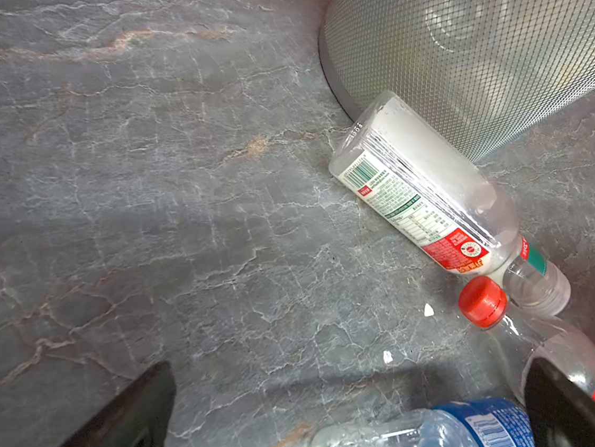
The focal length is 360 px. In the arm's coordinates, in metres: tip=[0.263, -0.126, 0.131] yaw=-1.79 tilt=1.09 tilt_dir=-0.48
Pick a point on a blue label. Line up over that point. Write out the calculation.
Blue label: at (496, 420)
Going straight down, the gripper lands at: (243, 403)
Error right in the image ≈ 0.121 m
Error up in the image ≈ -0.009 m
Image right, in the arm's axes = (cos(yaw), sin(yaw)) = (cos(-1.79), sin(-1.79)) = (-0.217, -0.976)
Image up, in the arm's axes = (-sin(yaw), cos(yaw)) = (0.976, -0.217)
Move = error right × image right + error up × image up = 0.121 × (-0.217, -0.976) + (-0.009) × (0.976, -0.217) = (-0.035, -0.116) m
New position = tip + move = (0.263, -0.126) + (-0.035, -0.116) = (0.228, -0.242) m
Length of the move = √((-0.035)² + (-0.116)²) = 0.121 m
Already lined up (within 0.02 m)? 0.121 ≥ 0.02, so no
